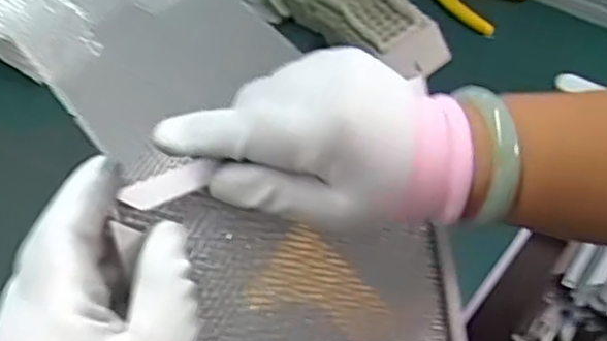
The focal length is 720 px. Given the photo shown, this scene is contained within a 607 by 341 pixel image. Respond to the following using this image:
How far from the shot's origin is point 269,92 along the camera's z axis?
32.0cm

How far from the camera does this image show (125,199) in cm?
29.1

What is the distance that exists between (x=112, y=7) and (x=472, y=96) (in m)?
0.453

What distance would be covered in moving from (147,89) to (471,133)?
1.418ft

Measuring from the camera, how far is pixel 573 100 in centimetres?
36.7

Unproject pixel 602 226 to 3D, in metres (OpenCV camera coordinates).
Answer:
(0.161, 0.030, 0.380)

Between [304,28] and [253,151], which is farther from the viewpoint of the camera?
[304,28]

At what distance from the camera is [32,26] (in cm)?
66.2

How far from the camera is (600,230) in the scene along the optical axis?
38.2 centimetres

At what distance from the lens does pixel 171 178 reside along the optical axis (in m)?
0.306

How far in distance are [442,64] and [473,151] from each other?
332 mm

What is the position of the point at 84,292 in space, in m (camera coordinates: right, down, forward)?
(-0.075, 0.042, 0.254)

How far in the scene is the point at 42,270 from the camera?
25.3 cm

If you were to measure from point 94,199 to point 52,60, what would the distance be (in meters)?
0.454

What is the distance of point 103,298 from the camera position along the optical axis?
259mm

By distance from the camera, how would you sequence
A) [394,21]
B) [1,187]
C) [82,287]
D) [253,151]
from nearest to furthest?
[82,287], [253,151], [1,187], [394,21]

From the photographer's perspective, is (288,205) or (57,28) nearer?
(288,205)

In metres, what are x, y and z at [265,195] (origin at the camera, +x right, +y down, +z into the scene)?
(-0.016, 0.011, 0.317)

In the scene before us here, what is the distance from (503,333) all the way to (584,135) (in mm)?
510

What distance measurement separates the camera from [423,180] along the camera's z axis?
32.9 cm

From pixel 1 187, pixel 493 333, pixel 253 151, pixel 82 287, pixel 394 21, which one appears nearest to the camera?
pixel 82 287

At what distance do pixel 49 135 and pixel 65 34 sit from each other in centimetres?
14.8

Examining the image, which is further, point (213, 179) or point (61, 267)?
point (213, 179)
